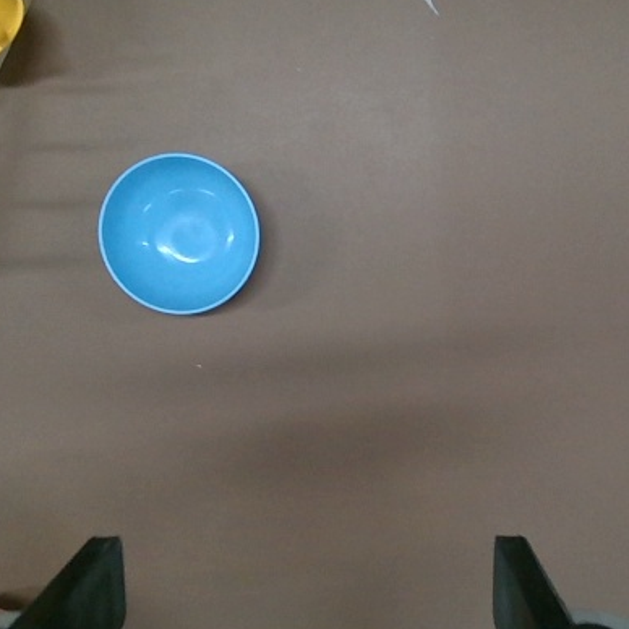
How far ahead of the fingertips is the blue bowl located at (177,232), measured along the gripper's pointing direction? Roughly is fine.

Something like 41 cm.

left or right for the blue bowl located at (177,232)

Easy: left.

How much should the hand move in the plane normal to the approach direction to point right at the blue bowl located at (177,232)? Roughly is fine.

It's 15 cm to the left and 10 cm up.

